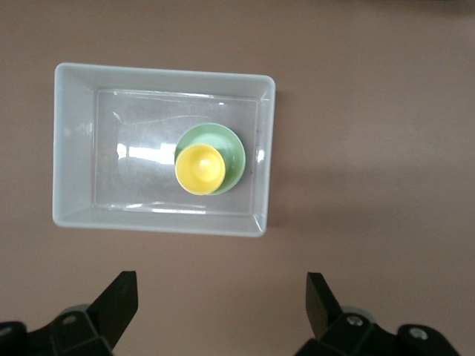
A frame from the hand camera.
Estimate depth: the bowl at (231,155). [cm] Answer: About 51 centimeters.
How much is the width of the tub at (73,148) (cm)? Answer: About 32 centimeters.
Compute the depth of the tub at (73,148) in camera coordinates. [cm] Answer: About 46 centimeters.
